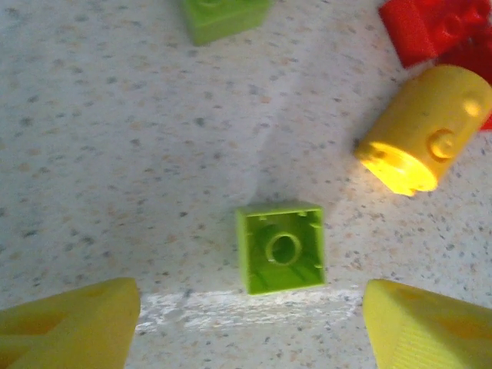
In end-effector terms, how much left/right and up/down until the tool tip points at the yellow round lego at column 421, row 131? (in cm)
6.7 cm to the right and 3.8 cm up in the gripper's own frame.
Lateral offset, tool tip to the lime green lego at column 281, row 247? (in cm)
Close to 1.3 cm to the right.
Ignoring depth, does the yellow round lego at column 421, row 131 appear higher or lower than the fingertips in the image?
The yellow round lego at column 421, row 131 is higher in the image.
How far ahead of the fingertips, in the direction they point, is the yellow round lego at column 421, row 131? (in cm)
The yellow round lego at column 421, row 131: 4.7 cm.
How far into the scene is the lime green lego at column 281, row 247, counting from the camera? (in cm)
Depth: 12.9 cm.
